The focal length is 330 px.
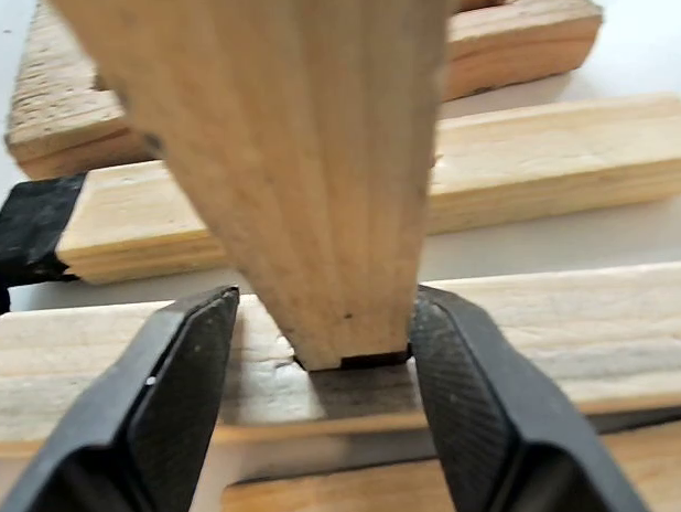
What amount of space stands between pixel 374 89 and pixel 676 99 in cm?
16.4

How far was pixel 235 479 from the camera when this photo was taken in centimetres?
10.0

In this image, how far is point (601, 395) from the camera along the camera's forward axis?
0.281 ft

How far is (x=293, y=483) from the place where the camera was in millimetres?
95

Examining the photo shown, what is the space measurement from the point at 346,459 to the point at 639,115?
162mm

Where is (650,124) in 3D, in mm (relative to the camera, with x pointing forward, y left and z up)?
(127, -114, 48)

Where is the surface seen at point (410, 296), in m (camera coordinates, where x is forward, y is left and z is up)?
(0.064, -0.013, -0.008)

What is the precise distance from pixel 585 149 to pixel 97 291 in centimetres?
19.2

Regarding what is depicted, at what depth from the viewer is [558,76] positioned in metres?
0.167

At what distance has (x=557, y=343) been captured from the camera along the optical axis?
93 mm

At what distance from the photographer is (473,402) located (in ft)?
0.189

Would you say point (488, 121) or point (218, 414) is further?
point (488, 121)

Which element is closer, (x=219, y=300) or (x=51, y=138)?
(x=219, y=300)

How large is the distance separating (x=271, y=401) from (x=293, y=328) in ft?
0.108

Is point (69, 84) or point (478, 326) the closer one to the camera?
point (478, 326)

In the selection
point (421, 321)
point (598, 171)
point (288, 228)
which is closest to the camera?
point (288, 228)

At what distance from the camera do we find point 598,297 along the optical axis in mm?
99

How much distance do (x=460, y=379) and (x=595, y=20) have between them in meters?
0.177

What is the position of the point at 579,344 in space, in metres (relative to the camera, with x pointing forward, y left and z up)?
(0.092, -0.065, -0.024)

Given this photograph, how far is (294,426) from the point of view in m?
0.087

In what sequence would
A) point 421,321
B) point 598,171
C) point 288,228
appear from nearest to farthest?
point 288,228
point 421,321
point 598,171

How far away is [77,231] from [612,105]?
0.204 m

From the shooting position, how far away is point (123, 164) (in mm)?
146
